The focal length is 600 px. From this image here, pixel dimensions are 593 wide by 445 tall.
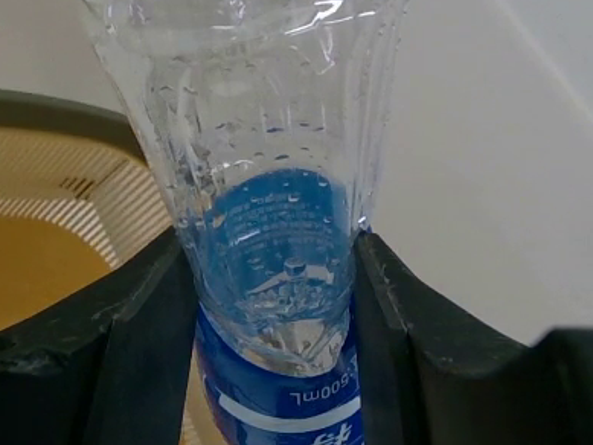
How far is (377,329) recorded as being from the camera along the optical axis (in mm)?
86

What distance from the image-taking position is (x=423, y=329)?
0.284ft

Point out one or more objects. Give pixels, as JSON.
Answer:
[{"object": "crumpled bottle", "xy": [255, 96]}]

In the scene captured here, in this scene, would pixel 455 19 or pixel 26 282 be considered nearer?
pixel 26 282

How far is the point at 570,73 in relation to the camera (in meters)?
0.528

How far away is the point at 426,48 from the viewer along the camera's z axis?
60.0 centimetres

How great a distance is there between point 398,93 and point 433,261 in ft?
0.578

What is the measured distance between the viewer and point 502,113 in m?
0.563

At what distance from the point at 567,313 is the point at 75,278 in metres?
0.421

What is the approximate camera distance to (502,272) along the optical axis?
1.855 feet

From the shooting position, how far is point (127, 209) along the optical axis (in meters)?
0.445

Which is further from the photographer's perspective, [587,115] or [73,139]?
[587,115]

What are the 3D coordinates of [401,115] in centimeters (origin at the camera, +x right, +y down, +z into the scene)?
(10.9, -11.2, 61.6)

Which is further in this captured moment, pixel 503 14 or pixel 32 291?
pixel 503 14

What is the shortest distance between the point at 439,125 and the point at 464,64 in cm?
6.4

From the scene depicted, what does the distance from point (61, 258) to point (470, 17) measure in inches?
17.12

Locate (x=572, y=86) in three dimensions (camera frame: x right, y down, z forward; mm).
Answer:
(249, -123, 528)

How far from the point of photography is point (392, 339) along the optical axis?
85 millimetres
